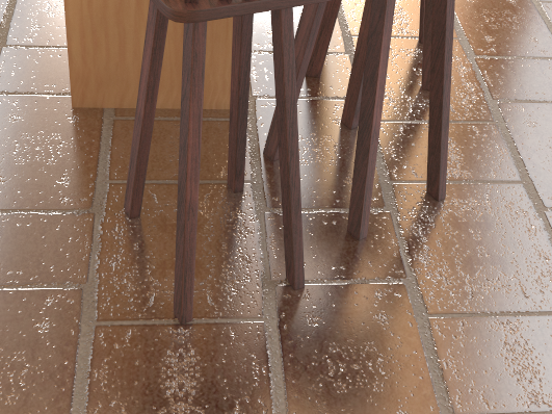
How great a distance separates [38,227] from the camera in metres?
2.47

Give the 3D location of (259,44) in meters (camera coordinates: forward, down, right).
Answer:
(3.23, -0.57, -0.06)

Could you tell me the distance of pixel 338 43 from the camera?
3274 millimetres

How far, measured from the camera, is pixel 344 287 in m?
2.38

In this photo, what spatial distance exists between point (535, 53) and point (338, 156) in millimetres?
1023

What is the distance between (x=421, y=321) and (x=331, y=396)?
33 cm

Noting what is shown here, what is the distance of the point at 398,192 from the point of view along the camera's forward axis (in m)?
2.68

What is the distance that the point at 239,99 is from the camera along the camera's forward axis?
234 centimetres

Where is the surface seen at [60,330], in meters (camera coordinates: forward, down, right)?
(2.22, 0.29, -0.51)

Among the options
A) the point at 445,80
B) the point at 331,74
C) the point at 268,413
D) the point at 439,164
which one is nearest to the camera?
the point at 268,413

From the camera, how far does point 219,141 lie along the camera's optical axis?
280cm

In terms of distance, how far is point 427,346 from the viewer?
7.40 feet

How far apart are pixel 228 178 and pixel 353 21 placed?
3.49ft

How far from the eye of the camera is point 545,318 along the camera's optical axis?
7.72ft

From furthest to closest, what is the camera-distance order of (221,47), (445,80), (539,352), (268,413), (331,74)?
(331,74) → (221,47) → (445,80) → (539,352) → (268,413)

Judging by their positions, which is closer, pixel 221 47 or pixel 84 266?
pixel 84 266

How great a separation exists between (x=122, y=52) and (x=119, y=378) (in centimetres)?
106

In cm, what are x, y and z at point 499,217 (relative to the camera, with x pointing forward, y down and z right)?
(263, 3, 64)

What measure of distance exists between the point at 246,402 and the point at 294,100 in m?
0.68

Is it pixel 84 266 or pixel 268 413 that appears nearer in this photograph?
pixel 268 413

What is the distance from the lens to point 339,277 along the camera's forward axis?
7.91 ft

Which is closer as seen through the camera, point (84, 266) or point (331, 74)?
point (84, 266)

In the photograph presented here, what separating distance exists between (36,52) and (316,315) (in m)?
1.42
